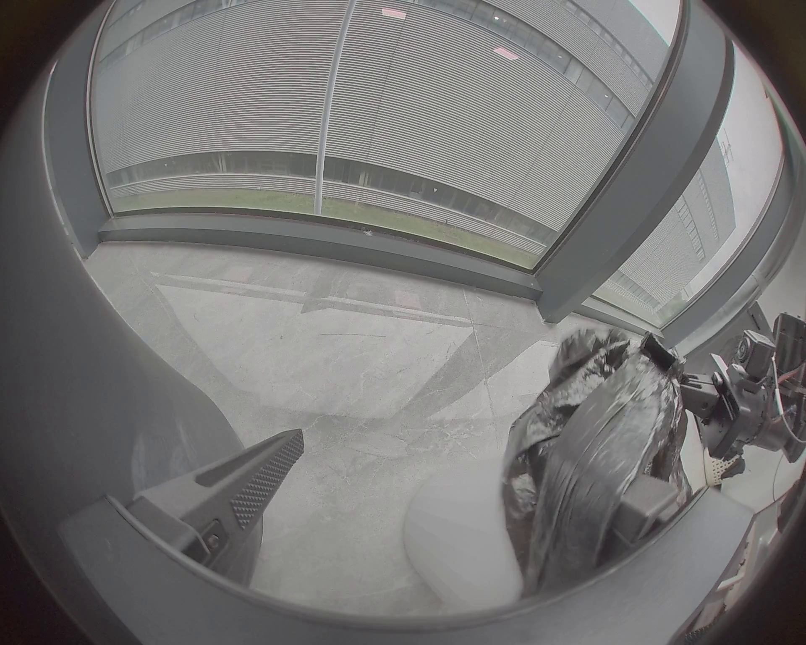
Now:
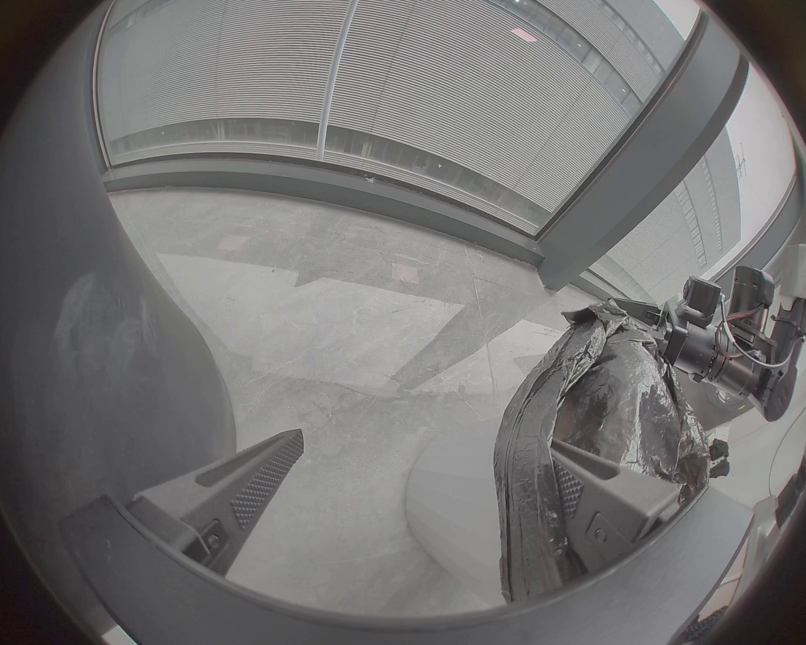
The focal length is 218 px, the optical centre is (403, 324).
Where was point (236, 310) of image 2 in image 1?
[250, 379]
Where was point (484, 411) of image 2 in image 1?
[488, 459]
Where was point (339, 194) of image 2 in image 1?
[339, 250]
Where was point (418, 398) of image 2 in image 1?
[425, 454]
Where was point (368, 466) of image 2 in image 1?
[382, 519]
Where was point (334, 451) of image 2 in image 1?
[350, 508]
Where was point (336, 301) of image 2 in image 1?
[343, 365]
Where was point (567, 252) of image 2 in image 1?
[564, 286]
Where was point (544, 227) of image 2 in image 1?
[541, 259]
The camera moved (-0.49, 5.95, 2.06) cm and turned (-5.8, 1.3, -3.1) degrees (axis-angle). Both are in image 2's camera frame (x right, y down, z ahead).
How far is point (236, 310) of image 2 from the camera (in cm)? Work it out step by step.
In image 1: (250, 379)
Lens distortion: too large to triangulate
Estimated depth ≈ 25.3 cm
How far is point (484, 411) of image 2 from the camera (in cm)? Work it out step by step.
In image 1: (488, 459)
Lens distortion: too large to triangulate
Estimated depth ≈ 31.1 cm
